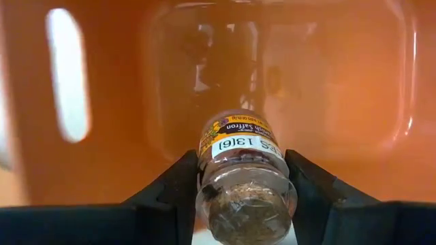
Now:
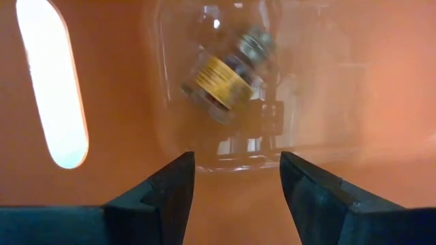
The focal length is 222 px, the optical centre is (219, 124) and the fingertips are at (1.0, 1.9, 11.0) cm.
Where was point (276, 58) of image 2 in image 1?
[262, 74]
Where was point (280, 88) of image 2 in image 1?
[267, 102]
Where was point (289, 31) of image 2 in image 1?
[276, 51]
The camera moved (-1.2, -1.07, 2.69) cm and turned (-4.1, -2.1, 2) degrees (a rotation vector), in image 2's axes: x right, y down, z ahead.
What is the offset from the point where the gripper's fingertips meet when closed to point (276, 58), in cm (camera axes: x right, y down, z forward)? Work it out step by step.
In image 1: (262, 74)
Lens distortion: small
Without the rotation = (262, 74) rotated by (4.1, 2.1, -2) degrees = (269, 55)
Parallax in x = 269 - 276 = -7 px, too small to triangulate
Depth by eye ≈ 16.4 cm
Right of the camera = (x - centre x) × depth / focal length = (276 - 219) × 16.4 / 222 = 4.2 cm
Down from the camera = (y - centre y) × depth / focal length = (58 - 124) × 16.4 / 222 = -4.9 cm
Offset = (right, down, depth) - fingertips = (4.2, -4.9, 16.4) - (1.0, 1.9, 11.0) = (3.2, -6.8, 5.4) cm
Between the fingers? no
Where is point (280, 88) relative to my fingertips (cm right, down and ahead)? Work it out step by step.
In image 1: (267, 102)
Lens distortion: small
Without the rotation = (267, 102) rotated by (4.1, 2.1, -2) degrees = (275, 84)
Parallax in x = 275 - 280 = -5 px, too small to triangulate
Depth by eye ≈ 16.9 cm
Right of the camera = (x - centre x) × depth / focal length = (280 - 219) × 16.9 / 222 = 4.6 cm
Down from the camera = (y - centre y) × depth / focal length = (88 - 124) × 16.9 / 222 = -2.7 cm
Offset = (right, down, depth) - fingertips = (4.6, -2.7, 16.9) - (1.0, 1.9, 11.0) = (3.6, -4.6, 5.9) cm
Between the fingers? no
